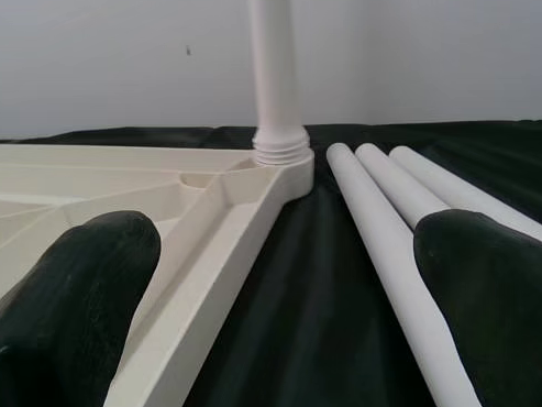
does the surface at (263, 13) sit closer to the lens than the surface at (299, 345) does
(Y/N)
N
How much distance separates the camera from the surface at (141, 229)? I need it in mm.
approx. 91 mm
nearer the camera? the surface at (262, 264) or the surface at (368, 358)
the surface at (368, 358)
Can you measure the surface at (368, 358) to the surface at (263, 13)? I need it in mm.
approx. 243 mm
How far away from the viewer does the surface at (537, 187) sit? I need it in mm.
approx. 383 mm
